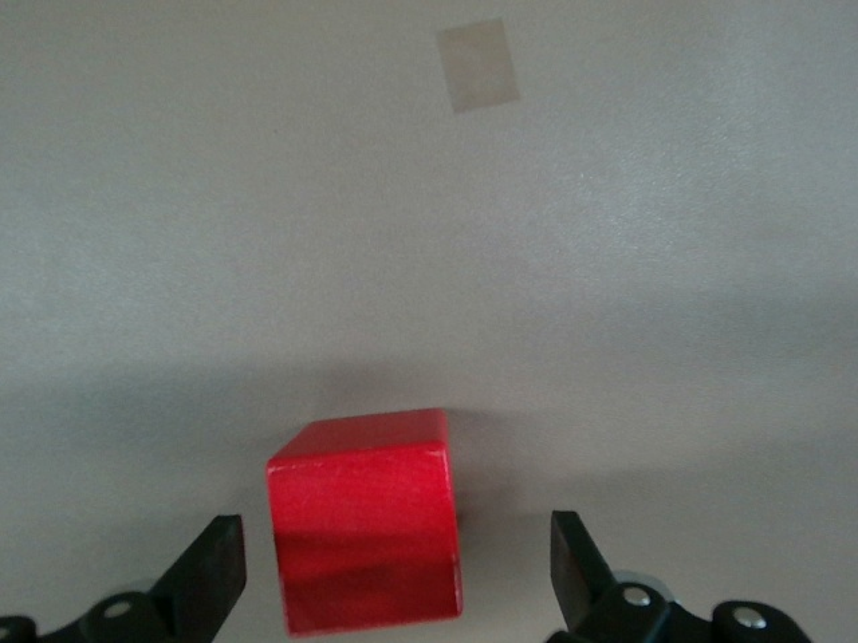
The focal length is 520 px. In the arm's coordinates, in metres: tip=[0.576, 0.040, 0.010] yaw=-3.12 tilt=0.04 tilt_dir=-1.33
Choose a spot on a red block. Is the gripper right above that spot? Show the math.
Red block: at (358, 485)
Where the gripper would land: (400, 523)
Gap right in the image ≈ -0.010 m
Gap up in the image ≈ 0.020 m
Image right, in the arm's axes = (cos(yaw), sin(yaw)) = (cos(-3.12), sin(-3.12)) = (-1.000, -0.022)
Image up, in the arm's axes = (-sin(yaw), cos(yaw)) = (0.022, -1.000)
Move = gap right * image right + gap up * image up = -0.010 * (-1.000, -0.022) + 0.020 * (0.022, -1.000) = (0.010, -0.020) m
Target = tip + move = (0.576, 0.040) + (0.010, -0.020) = (0.586, 0.020) m
Length of the move = sqrt(0.010^2 + (-0.020)^2) = 0.022 m
Lined up (within 0.02 m)? 0.022 >= 0.02, so no
